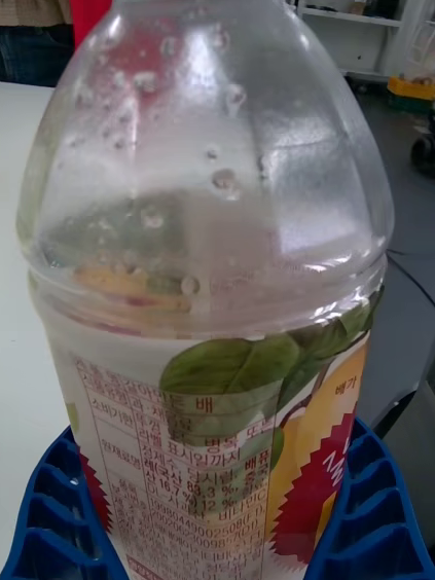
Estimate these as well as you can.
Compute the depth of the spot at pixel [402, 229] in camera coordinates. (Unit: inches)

About 87.7 in

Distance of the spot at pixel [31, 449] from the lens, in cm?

About 19.7 cm

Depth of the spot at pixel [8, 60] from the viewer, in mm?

About 839 mm

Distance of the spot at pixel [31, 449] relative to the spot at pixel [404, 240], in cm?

About 224.9 cm

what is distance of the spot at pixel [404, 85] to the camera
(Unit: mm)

About 4405 mm

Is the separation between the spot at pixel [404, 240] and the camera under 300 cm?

Yes

